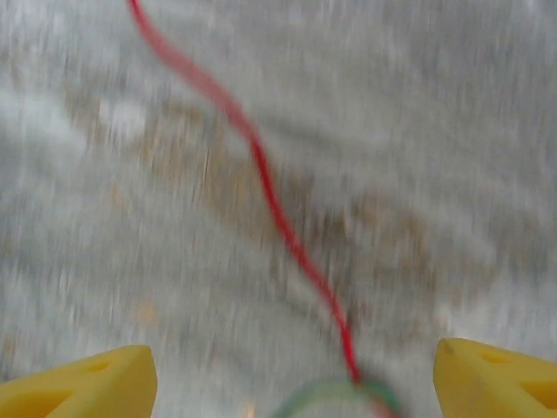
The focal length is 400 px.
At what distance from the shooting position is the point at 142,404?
3.51 inches

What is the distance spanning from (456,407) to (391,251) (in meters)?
0.050

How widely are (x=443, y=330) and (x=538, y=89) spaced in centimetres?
8.1

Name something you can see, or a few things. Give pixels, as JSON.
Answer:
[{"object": "blurred red strand", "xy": [280, 218]}]

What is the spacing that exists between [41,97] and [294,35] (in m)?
0.086

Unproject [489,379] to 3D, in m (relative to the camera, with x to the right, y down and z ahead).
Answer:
(0.038, 0.031, 0.069)

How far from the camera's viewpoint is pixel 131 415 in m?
0.083

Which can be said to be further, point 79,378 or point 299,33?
point 299,33

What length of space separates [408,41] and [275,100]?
46 millimetres

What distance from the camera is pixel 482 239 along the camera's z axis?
12.1 centimetres

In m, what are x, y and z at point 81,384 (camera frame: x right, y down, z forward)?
(-0.036, 0.032, 0.072)

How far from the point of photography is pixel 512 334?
0.395ft

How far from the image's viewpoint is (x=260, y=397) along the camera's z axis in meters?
0.127

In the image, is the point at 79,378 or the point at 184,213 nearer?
the point at 79,378

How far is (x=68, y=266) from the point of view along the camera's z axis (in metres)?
0.132

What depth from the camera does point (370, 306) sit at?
0.407ft

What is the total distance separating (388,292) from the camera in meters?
0.124
